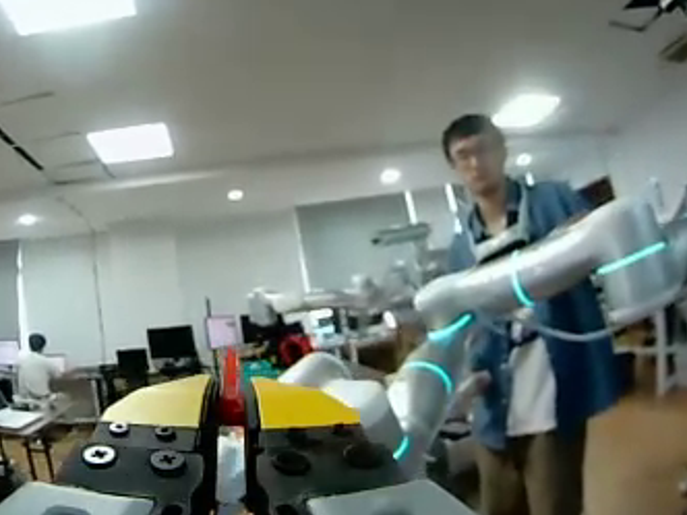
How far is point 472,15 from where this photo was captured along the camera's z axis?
88.96 inches

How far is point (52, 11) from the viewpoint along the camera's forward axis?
4.338ft

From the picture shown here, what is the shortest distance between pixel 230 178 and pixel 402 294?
229.8 cm

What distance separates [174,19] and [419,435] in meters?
1.997

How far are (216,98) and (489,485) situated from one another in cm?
260.7

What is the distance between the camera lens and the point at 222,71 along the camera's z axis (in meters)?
2.323

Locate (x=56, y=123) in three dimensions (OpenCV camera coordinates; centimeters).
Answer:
(-185.6, -85.6, 232.3)

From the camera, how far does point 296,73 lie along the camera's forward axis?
257.0cm

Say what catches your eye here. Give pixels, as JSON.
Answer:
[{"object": "thin red band", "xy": [232, 381]}]

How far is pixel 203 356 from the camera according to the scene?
4.804m

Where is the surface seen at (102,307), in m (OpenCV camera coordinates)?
(-2.841, 0.682, 4.690)

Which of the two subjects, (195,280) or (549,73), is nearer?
(549,73)

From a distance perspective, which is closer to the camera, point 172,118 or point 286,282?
point 172,118

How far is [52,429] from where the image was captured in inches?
155.68

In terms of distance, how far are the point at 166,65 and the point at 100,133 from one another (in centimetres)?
92.4

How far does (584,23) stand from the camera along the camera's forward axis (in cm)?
251.8

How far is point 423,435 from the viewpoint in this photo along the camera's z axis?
605 mm

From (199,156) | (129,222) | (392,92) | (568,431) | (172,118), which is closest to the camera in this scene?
(568,431)
